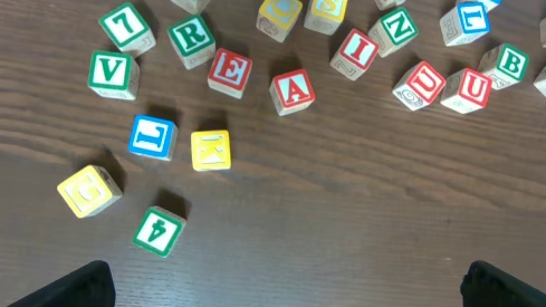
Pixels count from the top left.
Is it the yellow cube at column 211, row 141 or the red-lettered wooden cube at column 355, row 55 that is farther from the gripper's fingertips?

The red-lettered wooden cube

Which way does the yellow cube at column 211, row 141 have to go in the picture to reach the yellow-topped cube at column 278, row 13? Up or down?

Up

